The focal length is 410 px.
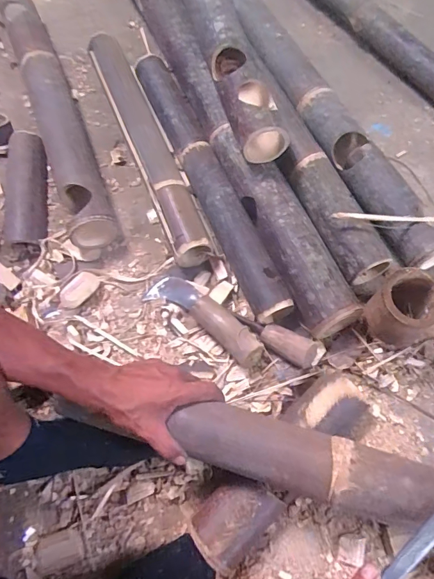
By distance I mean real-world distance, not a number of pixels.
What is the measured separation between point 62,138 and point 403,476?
75.5 centimetres

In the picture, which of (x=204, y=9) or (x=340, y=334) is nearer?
(x=340, y=334)

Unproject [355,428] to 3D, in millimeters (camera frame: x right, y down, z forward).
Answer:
(203, 201, 564)

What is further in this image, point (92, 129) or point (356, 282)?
point (92, 129)

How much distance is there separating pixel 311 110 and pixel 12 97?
0.61 m

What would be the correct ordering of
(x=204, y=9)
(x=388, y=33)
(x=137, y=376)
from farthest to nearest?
(x=388, y=33)
(x=204, y=9)
(x=137, y=376)

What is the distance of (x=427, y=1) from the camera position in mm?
869

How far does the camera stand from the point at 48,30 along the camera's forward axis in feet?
3.02

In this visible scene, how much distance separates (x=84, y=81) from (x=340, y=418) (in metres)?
0.83

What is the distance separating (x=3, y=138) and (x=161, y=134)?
11.43 inches

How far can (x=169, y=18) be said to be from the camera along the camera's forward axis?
832mm

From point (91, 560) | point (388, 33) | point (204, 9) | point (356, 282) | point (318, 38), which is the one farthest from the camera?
point (318, 38)

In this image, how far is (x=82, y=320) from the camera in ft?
2.21

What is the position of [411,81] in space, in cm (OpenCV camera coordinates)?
(39.7, -42.2, 77.9)

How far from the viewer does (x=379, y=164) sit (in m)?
0.63

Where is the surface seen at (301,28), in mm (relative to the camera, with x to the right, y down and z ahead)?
(189, -570, 871)

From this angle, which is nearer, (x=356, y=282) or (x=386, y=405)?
(x=386, y=405)

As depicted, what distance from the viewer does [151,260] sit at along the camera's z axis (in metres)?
0.71

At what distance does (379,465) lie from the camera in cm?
43.2

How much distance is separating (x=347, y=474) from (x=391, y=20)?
34.25 inches

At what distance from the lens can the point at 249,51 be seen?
693 mm

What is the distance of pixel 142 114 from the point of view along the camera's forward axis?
79.5 centimetres

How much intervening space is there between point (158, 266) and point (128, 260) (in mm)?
52
